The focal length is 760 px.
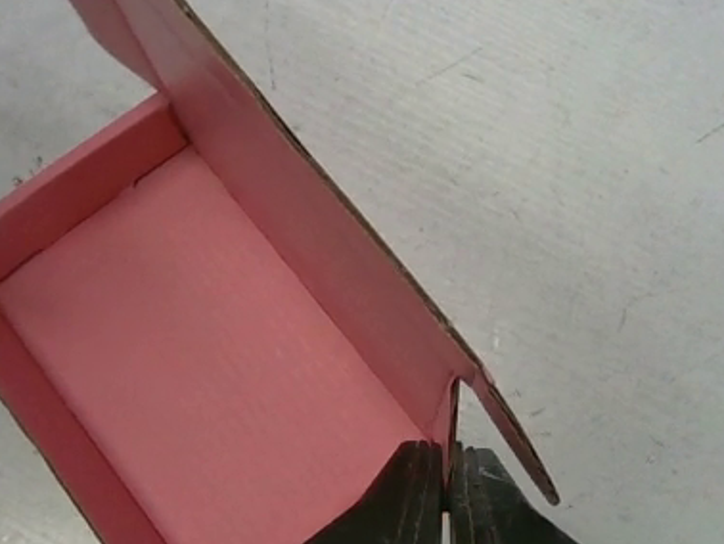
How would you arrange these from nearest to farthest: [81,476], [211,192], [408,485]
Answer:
[408,485] → [81,476] → [211,192]

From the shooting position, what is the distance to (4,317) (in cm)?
23.5

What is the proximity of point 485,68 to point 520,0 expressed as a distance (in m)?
0.027

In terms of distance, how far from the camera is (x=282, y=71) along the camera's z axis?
0.822 feet

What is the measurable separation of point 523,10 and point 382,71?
0.052m

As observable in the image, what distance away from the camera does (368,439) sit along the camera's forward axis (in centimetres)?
21.6

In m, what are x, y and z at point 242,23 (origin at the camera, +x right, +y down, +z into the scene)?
(-0.038, -0.079, 0.256)

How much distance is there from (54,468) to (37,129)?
106 mm

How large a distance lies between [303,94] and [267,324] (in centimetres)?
7.5

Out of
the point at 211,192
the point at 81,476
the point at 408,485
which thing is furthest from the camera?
the point at 211,192

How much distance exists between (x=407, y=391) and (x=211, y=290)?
0.220ft

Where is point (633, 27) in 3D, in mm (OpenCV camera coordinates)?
(90, -81, 247)

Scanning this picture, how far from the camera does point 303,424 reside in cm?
21.9

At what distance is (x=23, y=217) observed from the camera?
0.230m

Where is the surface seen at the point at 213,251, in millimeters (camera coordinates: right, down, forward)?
(-44, -6, 233)

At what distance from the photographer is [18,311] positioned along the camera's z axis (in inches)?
9.20

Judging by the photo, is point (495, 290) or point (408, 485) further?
point (495, 290)

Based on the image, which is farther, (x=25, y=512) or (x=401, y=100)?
(x=401, y=100)

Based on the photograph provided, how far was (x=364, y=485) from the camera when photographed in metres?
0.213

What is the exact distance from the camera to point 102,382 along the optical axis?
0.742 feet

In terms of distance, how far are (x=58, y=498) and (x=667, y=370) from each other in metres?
0.182

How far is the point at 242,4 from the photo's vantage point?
257 millimetres

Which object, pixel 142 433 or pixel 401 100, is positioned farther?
pixel 401 100
